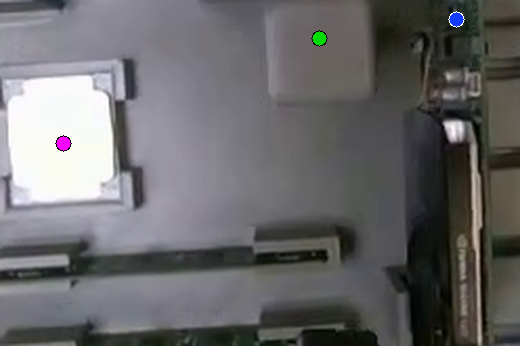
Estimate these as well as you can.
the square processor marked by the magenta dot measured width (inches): 1.9
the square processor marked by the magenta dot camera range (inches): 13.5
